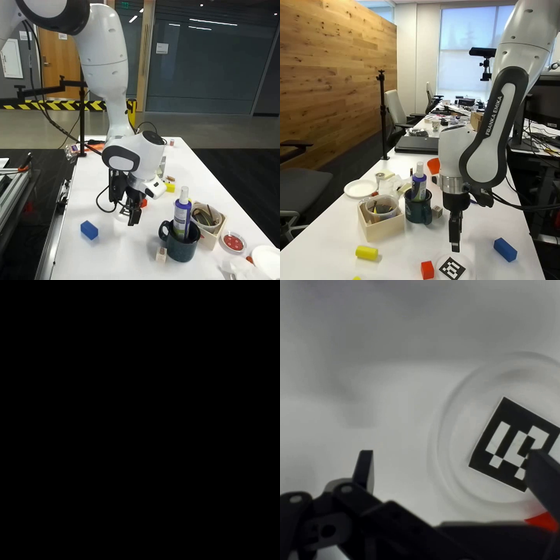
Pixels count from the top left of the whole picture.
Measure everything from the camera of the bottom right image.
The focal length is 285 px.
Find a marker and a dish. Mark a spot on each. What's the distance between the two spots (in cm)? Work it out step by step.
Marker: pixel (510, 443), depth ~ 20.9 cm
Dish: pixel (469, 412), depth ~ 19.9 cm
Gap in the image plane ~ 4.0 cm
Depth gap = 20.9 - 19.9 = 1.0 cm
Straight-line distance = sqrt(gap in the image plane**2 + depth gap**2) = sqrt(4.0**2 + 1.0**2) = 4.1 cm
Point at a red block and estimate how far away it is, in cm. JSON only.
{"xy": [544, 520], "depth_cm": 21.7}
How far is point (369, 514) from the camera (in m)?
0.092
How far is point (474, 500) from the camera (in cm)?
21.5
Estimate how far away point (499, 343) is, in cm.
19.3
